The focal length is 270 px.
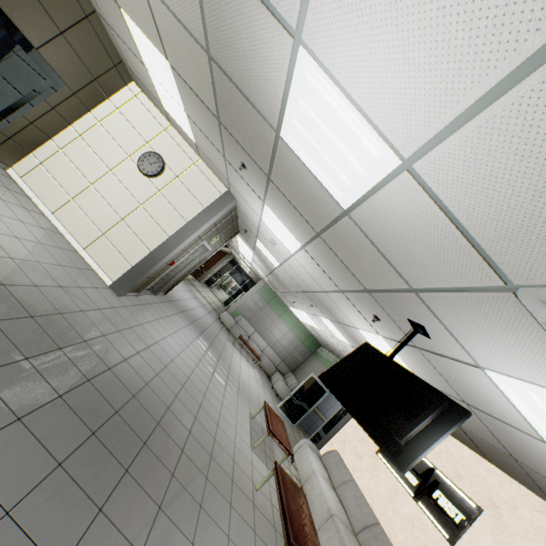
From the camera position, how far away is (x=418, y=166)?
1591mm

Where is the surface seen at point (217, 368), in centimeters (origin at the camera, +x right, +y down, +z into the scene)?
(-161, 281, 799)

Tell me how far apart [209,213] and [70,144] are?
3.32 metres

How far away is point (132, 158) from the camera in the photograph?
6.04 m

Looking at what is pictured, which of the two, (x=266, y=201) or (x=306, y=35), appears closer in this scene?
(x=306, y=35)

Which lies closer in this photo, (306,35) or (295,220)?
(306,35)

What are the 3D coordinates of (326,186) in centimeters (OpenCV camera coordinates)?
(51, -82, 259)

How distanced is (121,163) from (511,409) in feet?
25.0

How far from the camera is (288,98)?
2.11m

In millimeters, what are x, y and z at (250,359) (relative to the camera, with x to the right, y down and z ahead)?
(-1163, 4455, 14047)

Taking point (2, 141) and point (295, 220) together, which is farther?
point (2, 141)

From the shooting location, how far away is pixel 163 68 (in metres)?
3.93

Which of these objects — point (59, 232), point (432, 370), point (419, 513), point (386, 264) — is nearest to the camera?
point (386, 264)

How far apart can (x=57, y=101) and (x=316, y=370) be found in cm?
1297

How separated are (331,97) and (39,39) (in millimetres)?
5564

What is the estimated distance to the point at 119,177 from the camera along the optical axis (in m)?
5.97

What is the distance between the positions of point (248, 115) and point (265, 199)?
1.67 metres

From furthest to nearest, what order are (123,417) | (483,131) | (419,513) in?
(419,513) > (123,417) > (483,131)

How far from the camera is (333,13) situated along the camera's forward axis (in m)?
1.35

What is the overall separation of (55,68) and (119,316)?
4593 millimetres

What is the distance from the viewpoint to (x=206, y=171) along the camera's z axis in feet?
20.3

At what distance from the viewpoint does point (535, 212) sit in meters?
1.25

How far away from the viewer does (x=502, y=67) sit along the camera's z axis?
3.26 feet
